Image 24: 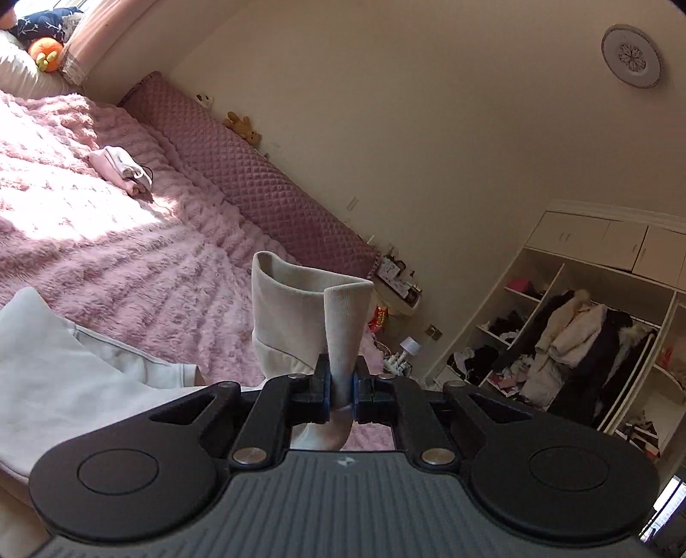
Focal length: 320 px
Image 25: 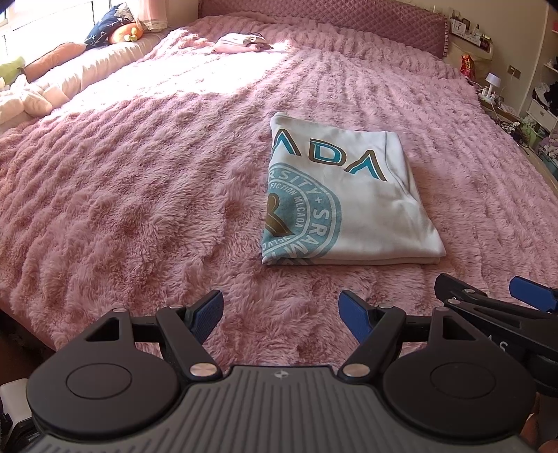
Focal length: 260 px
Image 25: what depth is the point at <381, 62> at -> 1.26 meters
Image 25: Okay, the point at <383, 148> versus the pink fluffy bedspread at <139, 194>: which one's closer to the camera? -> The pink fluffy bedspread at <139, 194>
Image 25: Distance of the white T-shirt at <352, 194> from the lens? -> 0.35 meters
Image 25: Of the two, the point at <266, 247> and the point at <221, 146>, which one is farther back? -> The point at <221, 146>
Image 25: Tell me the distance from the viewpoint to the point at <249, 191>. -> 0.39 meters
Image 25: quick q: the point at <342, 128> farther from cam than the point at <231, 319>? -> Yes
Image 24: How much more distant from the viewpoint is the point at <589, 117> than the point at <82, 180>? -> 0.99 meters
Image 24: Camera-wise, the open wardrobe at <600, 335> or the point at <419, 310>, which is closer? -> The open wardrobe at <600, 335>
